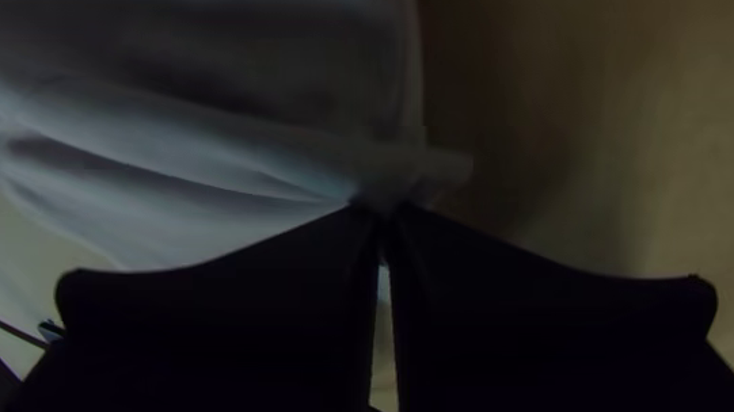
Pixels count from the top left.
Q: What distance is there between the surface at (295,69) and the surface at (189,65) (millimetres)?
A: 34
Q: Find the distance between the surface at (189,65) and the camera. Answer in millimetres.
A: 128
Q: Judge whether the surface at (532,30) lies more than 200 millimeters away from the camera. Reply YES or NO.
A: NO
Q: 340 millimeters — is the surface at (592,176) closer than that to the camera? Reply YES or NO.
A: YES
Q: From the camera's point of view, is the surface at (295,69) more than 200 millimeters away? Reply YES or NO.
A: NO
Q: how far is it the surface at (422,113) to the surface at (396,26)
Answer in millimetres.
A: 31
